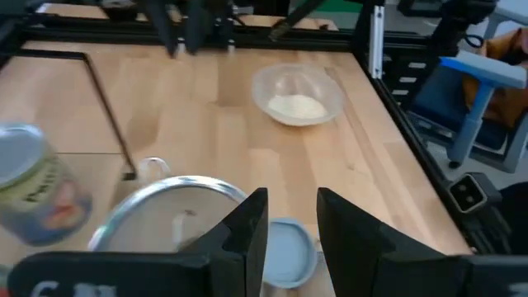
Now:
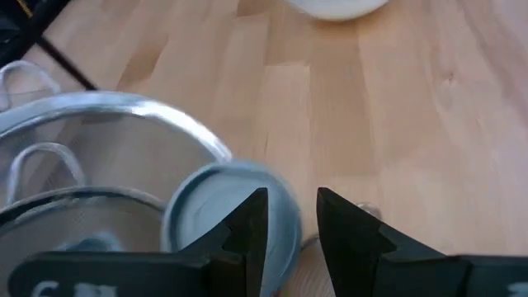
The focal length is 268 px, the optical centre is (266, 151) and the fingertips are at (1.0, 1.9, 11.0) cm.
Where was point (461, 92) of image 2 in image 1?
[357, 177]
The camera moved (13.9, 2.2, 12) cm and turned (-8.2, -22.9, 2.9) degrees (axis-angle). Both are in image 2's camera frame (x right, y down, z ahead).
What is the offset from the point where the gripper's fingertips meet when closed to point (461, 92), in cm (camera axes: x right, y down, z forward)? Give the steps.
In image 1: (357, 177)
Lens distortion: small
Corrected for the turn = (357, 177) rotated by (8.2, 22.9, -2.9) degrees = (505, 131)
Parallax in x = 505 - 461 = 44 px
Pixels from centre = 505 - 266 = 239 px
Depth = (focal length · move right - pixels from centre · move ahead) / parallax = (268 · 13.9 - 239 · 12) / 44 = (3725.2 - 2868) / 44 = 857.2 / 44 = 19.5 cm
Right of the camera ≈ 14.4 cm
Down from the camera ≈ -4.3 cm
Offset = (right, down, depth) - fingertips = (14.4, -4.3, 19.5) - (1.0, 1.9, 11.0) = (13.4, -6.2, 8.5) cm
Is that point where the fingertips would close? no
